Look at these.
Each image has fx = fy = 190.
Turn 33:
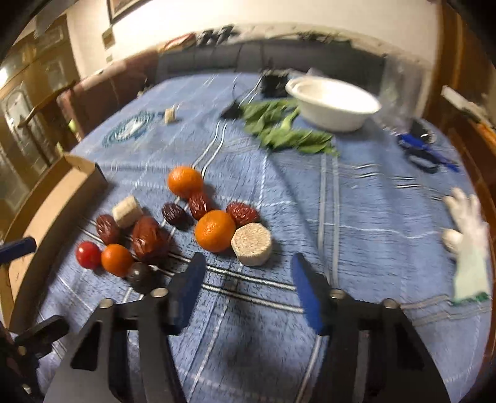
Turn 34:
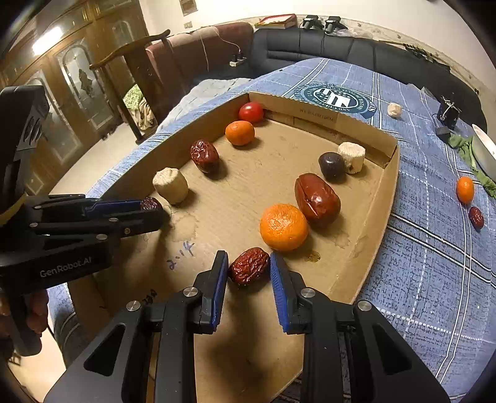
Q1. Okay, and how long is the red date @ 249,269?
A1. roughly 1.1 inches

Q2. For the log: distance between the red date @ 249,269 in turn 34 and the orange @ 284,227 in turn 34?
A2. roughly 1.3 inches

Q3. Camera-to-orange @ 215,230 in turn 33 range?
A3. roughly 5.3 inches

